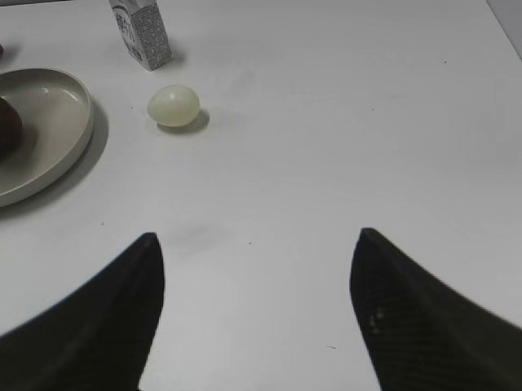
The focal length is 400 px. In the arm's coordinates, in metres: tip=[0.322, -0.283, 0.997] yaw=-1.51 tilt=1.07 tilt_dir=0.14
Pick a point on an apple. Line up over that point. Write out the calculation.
Apple: at (7, 127)
Going straight down, the gripper lands at: (297, 387)
Gap right in the picture ≈ -0.277 m
Gap up in the picture ≈ 0.246 m
Picture right, in the arm's axes = (cos(yaw), sin(yaw)) = (cos(-1.51), sin(-1.51)) = (0.061, -0.998)
Picture up, in the arm's axes = (-sin(yaw), cos(yaw)) = (0.998, 0.061)
Move = gap right × picture right + gap up × picture up = -0.277 × (0.061, -0.998) + 0.246 × (0.998, 0.061) = (0.229, 0.291) m
Goal = tip + move = (0.322, -0.283) + (0.229, 0.291) = (0.551, 0.008) m
Length of the move = √(0.229² + 0.291²) = 0.370 m
Lined up to begin with (within 0.02 m)? 0.370 ≥ 0.02, so no
